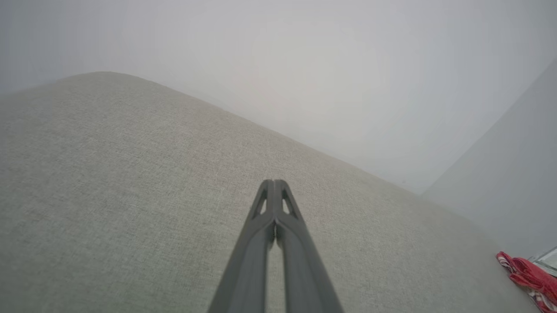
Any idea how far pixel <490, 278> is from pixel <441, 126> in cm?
46.5
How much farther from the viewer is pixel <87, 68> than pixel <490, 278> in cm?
24.0
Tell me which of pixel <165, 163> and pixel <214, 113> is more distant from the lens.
pixel <214, 113>
